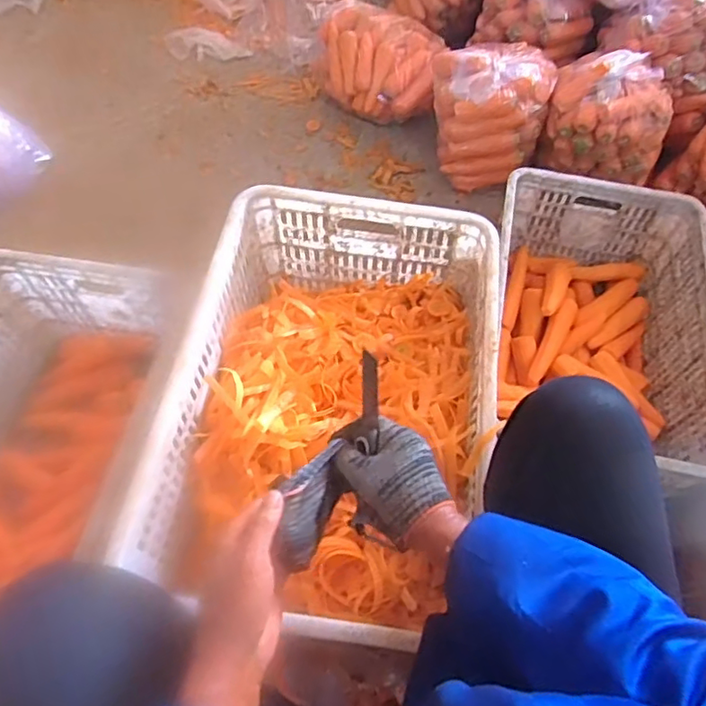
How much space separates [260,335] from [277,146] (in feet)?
2.378

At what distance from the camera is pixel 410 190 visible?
136.1 cm

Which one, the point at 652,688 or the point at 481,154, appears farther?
the point at 481,154

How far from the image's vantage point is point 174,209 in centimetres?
134.1

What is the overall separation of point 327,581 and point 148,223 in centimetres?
93.0

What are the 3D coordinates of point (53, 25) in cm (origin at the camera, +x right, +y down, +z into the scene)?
(-88.8, -97.9, 166.8)

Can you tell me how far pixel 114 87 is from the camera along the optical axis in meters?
1.540

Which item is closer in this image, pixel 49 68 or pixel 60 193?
pixel 60 193

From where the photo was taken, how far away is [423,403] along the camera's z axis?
2.804 ft

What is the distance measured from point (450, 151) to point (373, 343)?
0.586 m

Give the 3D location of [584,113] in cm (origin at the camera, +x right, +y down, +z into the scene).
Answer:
(48.5, -50.1, 112.1)

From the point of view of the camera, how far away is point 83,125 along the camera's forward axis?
4.765 ft

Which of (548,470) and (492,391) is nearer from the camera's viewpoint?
(548,470)

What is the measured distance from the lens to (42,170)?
4.449 feet

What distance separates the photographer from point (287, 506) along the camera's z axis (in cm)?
51.3

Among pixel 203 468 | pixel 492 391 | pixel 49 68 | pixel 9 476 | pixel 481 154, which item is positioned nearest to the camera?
pixel 492 391

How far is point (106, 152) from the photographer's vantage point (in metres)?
1.420

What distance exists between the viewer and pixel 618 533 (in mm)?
552

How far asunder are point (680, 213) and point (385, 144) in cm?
75.9

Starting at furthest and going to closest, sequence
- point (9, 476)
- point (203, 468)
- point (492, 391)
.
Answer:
point (9, 476) > point (203, 468) > point (492, 391)

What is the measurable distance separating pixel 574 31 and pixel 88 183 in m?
1.240

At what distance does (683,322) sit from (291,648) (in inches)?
32.15

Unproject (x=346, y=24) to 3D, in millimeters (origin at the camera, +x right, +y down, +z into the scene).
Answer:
(-15, -812, 1340)
